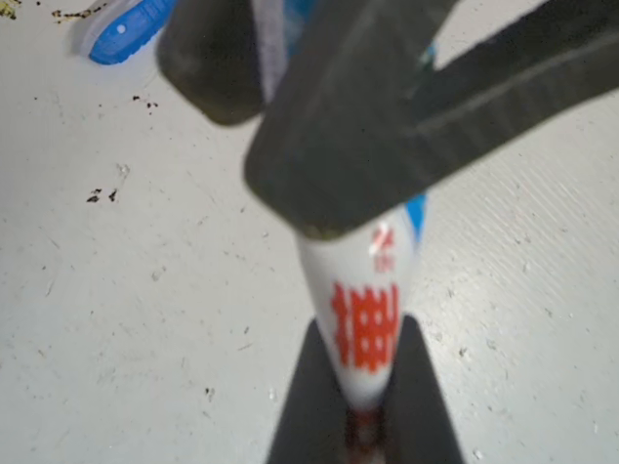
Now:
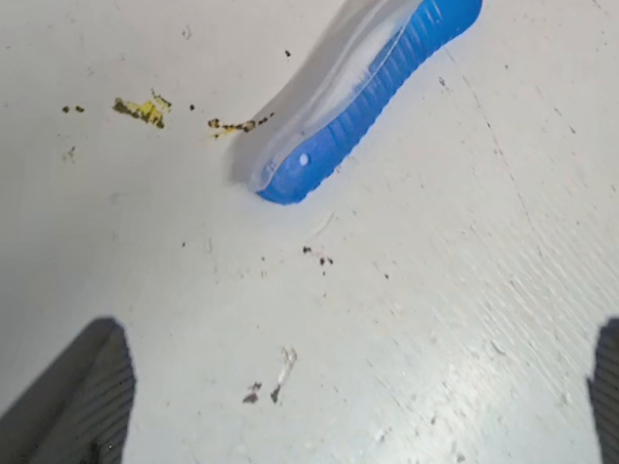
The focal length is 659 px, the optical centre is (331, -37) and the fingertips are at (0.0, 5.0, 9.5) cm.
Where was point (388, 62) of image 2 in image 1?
out of view
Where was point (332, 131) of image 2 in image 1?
[145, 8]
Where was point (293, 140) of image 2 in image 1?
[113, 17]
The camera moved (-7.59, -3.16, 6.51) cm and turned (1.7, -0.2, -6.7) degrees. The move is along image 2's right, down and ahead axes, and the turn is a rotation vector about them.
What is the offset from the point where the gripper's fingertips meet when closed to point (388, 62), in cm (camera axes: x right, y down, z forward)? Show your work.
Same point in image 1: out of view, so can't triangulate
Depth ≈ 21.4 cm
Right of the camera ≈ 1.8 cm
Down from the camera ≈ 3.0 cm
From the fingertips = (right, down, depth) - fingertips = (1.8, 3.0, 21.4) - (0.0, 5.0, 9.5) = (1.8, -2.0, 11.9) cm
Between the fingers? no
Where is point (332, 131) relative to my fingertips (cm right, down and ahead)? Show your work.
Same point in image 1: (145, 8)
Lens distortion: small
With the camera's turn undone = (145, 8) rotated by (-1.7, 0.2, 6.7) degrees = (142, 6)
Parallax in x = 142 - 332 = -190 px
Pixels from centre = 142 - 331 = -189 px
Depth = (focal length × move right - pixels from centre × move ahead) / parallax = (659 × (-7.59) - (-189) × 6.51) / (-190) = (-5001.81 - (-1230.39)) / (-190) = -3771.42 / (-190) = 19.8 cm
Right of the camera ≈ 0.0 cm
Down from the camera ≈ 4.7 cm
From the fingertips = (right, down, depth) - fingertips = (0.0, 4.7, 19.8) - (0.0, 5.0, 9.5) = (0.0, -0.3, 10.3) cm
Between the fingers? no
